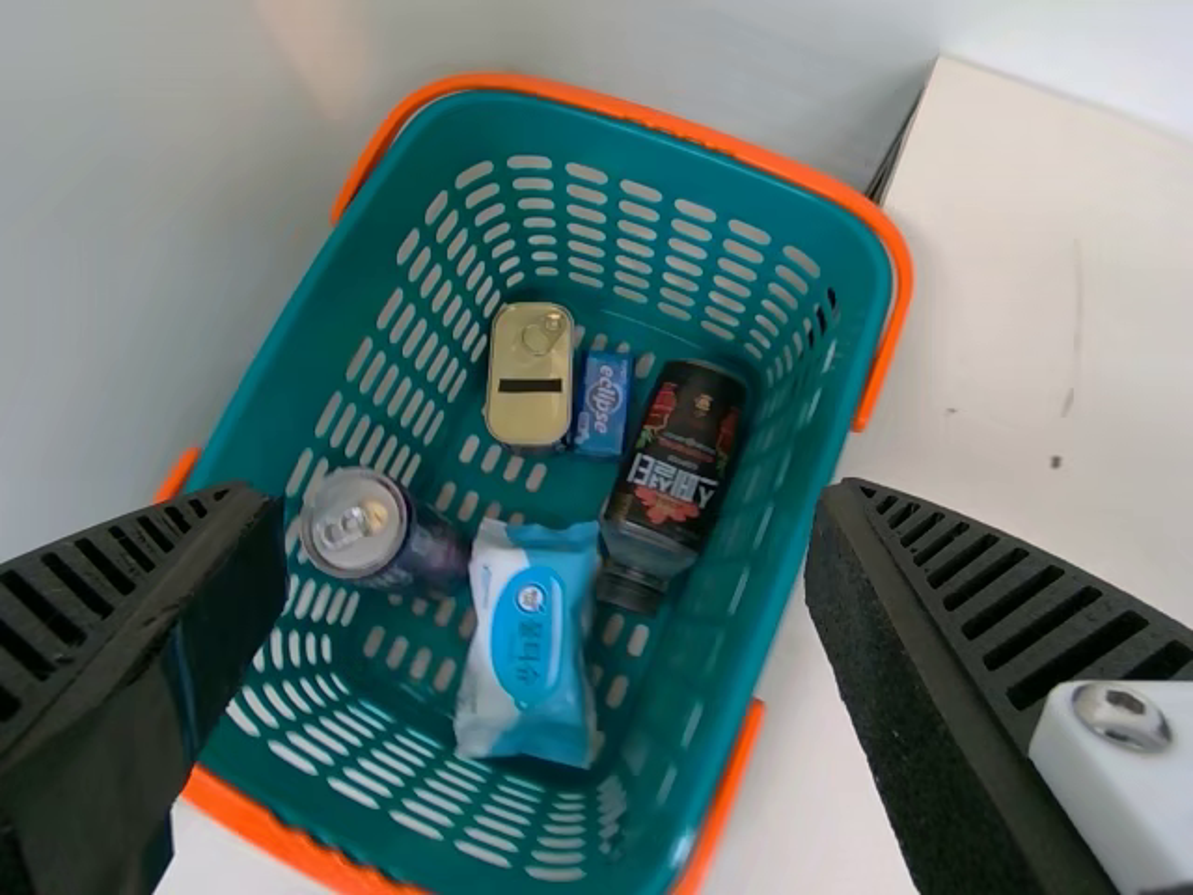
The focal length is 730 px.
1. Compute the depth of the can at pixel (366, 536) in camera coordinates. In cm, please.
35.7 cm.
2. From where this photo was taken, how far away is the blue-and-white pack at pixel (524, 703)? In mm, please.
422 mm.
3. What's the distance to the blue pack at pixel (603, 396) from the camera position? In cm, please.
50.5 cm.
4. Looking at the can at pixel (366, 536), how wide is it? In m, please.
0.048 m.
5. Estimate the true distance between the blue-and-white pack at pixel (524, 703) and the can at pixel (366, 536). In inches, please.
5.7 in.
